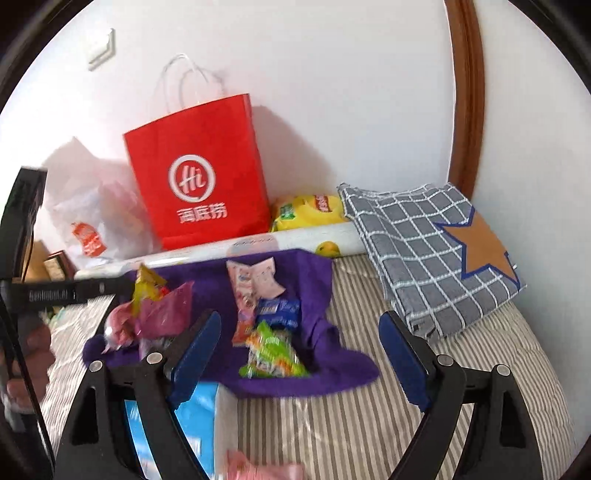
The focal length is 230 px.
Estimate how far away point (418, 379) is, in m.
0.064
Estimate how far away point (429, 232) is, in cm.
33.9
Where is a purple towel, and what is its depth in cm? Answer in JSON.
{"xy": [337, 369], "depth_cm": 19.3}
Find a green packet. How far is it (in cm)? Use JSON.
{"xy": [273, 357], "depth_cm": 18.3}
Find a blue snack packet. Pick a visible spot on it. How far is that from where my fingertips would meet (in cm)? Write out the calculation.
Where the fingertips would meet: at (301, 314), depth ≈ 12.9 cm
Blue snack packet: at (280, 314), depth ≈ 26.0 cm
Ahead = object depth - fingertip depth = 26.0 - 12.9 = 13.1 cm
Right of the fingertips ≈ -2.4 cm
Down from the fingertips ≈ 3.7 cm
Distance = √(ahead² + right² + down²) = √(13.1² + (-2.4)² + 3.7²) = 13.8 cm
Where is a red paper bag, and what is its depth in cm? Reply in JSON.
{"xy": [195, 160], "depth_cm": 31.0}
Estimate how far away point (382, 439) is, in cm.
14.8
